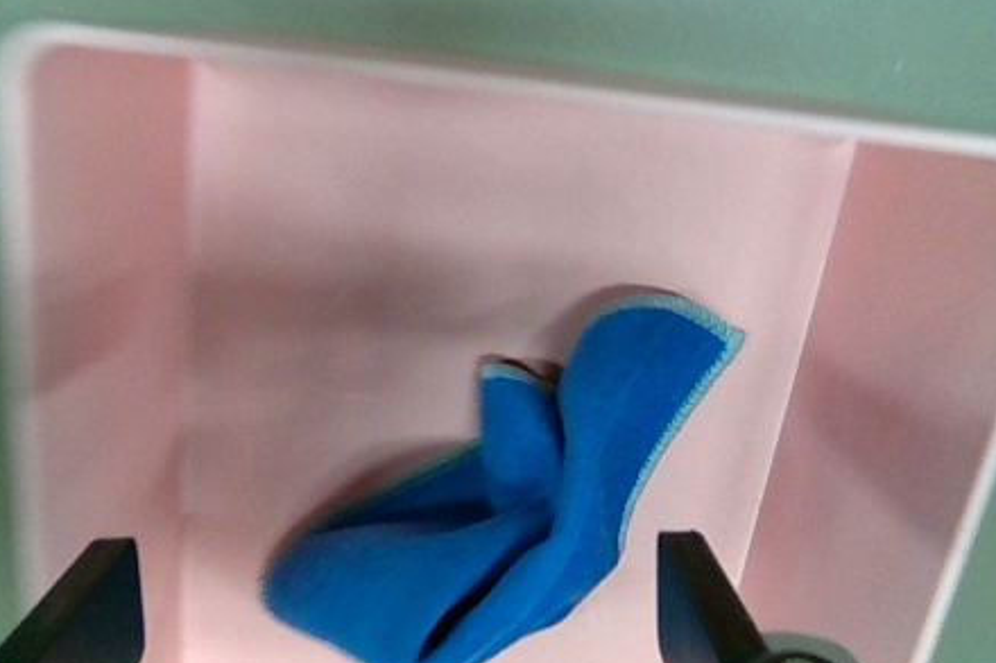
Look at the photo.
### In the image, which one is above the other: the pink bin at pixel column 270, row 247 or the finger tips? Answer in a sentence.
In the image, the pink bin at pixel column 270, row 247 is above the finger tips.

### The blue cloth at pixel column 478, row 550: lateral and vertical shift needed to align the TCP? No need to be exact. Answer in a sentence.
Lining the jaws up with the blue cloth requires a translation of 2 cm right and 5 cm down.

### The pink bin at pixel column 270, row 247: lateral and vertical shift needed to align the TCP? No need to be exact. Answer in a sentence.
Lining the jaws up with the pink bin requires a translation of 6 cm left and 3 cm up.

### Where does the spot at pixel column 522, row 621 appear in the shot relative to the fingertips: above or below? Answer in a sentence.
In the shot, the spot at pixel column 522, row 621 is below the fingertips.

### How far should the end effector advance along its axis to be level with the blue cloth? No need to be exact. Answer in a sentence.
The gripper's remaining advance to be level with the blue cloth is 10 cm.

